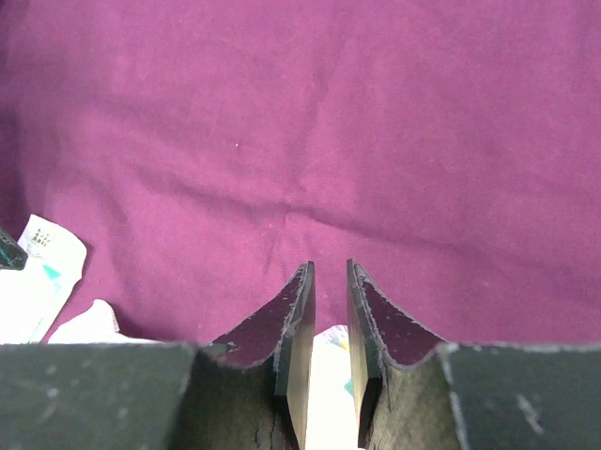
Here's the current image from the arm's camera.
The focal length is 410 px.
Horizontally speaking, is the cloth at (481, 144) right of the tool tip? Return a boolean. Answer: true
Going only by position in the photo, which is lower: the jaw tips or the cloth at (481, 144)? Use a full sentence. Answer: The jaw tips are lower in the photo.
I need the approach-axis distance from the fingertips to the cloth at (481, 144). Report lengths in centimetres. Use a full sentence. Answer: The forward distance from the fingertips along the gripper's axis to the cloth at (481, 144) is 11.3 cm.
